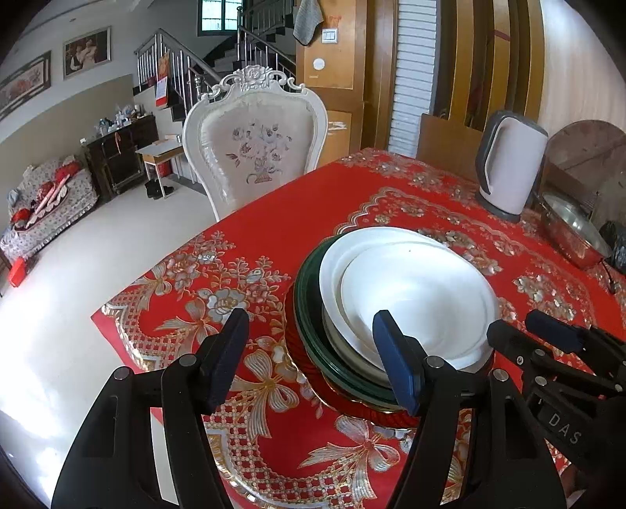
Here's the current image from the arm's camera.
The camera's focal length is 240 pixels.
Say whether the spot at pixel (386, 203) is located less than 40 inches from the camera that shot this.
yes
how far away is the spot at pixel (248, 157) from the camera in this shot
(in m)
0.73 metres
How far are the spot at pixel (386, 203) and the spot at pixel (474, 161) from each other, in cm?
78 centimetres
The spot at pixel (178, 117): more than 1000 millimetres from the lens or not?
yes
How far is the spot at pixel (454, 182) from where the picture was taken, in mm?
564 millimetres
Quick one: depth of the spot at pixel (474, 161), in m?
0.83 metres
